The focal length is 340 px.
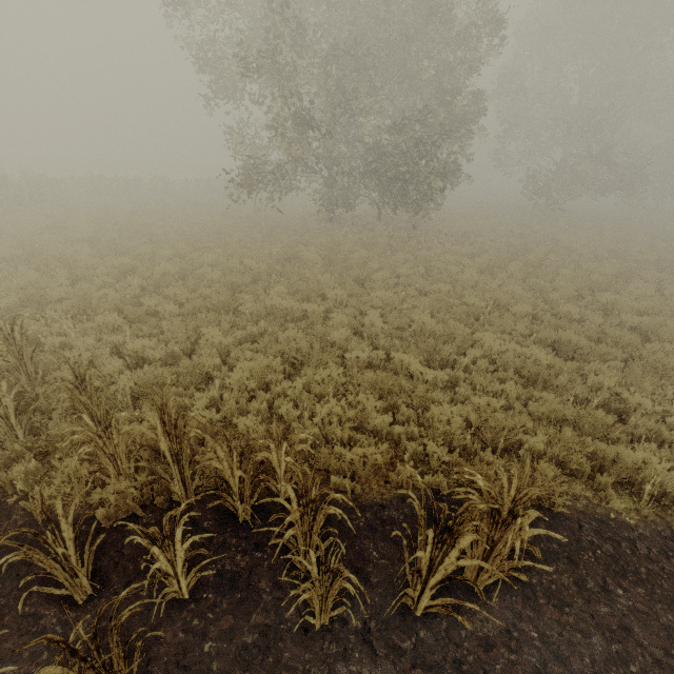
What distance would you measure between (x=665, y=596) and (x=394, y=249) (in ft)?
46.5

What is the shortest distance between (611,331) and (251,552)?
33.6 feet

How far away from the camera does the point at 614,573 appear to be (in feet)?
13.0

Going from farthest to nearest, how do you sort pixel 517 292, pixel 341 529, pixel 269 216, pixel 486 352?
1. pixel 269 216
2. pixel 517 292
3. pixel 486 352
4. pixel 341 529

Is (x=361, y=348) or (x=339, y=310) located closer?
(x=361, y=348)

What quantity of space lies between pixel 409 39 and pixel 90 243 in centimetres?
1634

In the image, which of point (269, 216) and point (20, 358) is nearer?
point (20, 358)

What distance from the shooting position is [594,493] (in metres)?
4.89

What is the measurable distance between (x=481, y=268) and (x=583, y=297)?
3.58 meters

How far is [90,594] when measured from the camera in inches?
138

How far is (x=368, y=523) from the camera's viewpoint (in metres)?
4.32

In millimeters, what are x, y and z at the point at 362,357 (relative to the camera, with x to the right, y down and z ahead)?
(537, 428, 7016)

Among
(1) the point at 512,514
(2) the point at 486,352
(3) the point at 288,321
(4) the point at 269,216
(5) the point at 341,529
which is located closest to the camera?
(1) the point at 512,514

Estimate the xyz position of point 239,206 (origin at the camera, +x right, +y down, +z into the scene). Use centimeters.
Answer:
(-739, -987, 2556)

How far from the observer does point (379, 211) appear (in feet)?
66.4

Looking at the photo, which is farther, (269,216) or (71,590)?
(269,216)

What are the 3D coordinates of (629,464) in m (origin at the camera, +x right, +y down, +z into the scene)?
(4.20, 1.84, 4.84)

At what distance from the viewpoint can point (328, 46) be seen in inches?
635

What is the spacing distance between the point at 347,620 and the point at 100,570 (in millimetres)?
2726

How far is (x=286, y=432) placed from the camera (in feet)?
18.5

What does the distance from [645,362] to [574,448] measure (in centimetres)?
364

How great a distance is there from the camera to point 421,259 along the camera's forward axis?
1350 cm

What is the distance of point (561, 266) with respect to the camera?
1555 centimetres
